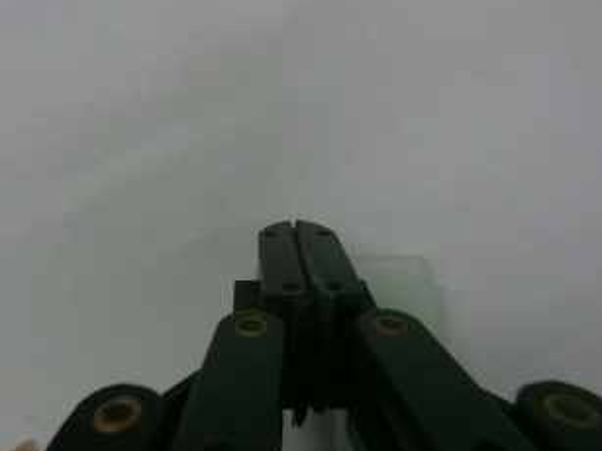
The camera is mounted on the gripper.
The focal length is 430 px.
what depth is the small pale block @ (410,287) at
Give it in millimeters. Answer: 115 millimeters
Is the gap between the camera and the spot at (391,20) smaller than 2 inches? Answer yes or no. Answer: No
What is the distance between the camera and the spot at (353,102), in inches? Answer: 5.3 inches
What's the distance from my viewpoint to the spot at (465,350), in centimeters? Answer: 11.4 centimeters
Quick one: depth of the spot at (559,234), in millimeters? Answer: 121 millimeters
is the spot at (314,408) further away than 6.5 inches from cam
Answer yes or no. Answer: No
